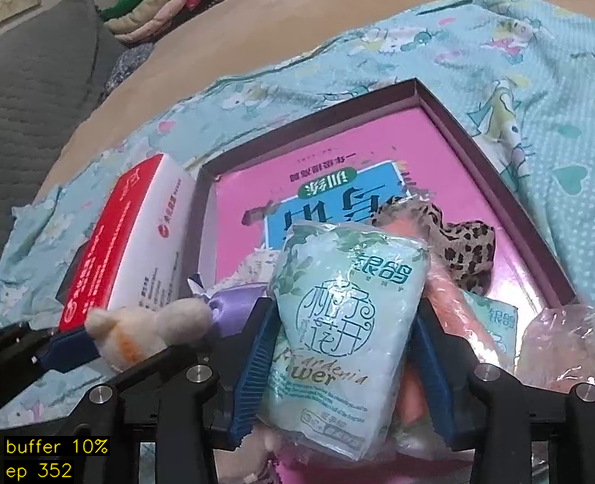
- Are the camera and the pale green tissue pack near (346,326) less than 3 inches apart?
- no
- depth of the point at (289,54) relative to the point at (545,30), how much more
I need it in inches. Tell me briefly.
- By about 10.0 inches.
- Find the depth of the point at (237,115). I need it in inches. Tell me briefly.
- Maybe 18.1 inches.
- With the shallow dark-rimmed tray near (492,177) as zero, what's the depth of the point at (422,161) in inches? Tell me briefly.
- Estimated 2.5 inches.
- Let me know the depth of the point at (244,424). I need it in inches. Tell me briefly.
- Around 3.0 inches.
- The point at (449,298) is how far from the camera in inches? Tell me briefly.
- 4.7 inches.
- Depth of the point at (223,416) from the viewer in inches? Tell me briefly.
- Roughly 2.8 inches from the viewpoint.
